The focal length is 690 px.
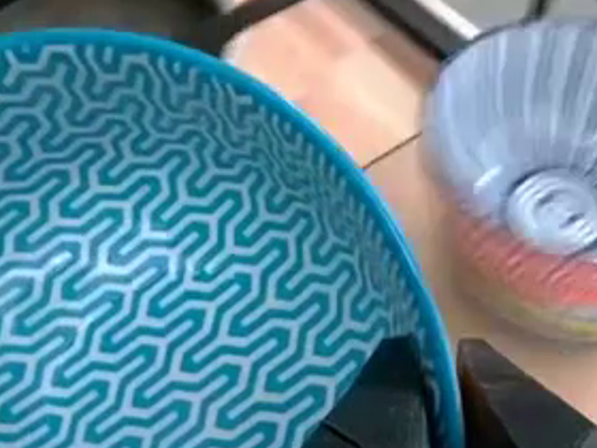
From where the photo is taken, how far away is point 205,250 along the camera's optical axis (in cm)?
13.1

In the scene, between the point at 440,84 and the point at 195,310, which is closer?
the point at 195,310

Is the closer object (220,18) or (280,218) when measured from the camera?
(280,218)

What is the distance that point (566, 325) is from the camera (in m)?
0.264

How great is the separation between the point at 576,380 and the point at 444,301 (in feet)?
0.235

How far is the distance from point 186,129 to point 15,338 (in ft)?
0.175

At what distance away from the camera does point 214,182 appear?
12.8 cm

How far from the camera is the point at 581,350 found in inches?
12.15

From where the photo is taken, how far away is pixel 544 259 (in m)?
0.234

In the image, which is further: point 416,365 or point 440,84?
point 440,84

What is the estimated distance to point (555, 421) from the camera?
0.238 feet

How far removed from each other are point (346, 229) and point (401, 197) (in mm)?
251

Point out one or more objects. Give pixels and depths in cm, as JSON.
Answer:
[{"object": "bowl", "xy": [218, 327], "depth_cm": 13.0}]

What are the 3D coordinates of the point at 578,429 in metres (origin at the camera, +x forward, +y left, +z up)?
(0.070, -0.030, -0.022)

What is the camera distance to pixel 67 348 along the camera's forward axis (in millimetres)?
137

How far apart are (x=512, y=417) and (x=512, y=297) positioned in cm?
20.2

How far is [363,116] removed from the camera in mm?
453

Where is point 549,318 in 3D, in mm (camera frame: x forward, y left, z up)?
(264, -100, -38)
